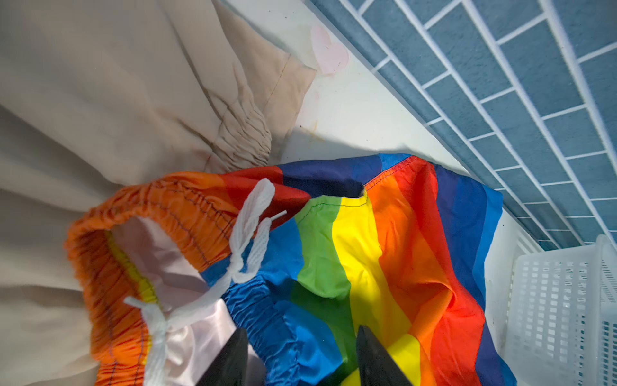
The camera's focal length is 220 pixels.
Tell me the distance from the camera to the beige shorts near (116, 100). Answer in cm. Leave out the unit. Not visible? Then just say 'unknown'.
11.6

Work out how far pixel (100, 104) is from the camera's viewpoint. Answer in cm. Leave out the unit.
11.2

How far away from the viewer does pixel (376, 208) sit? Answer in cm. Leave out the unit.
23.9

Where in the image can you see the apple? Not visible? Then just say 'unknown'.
unknown

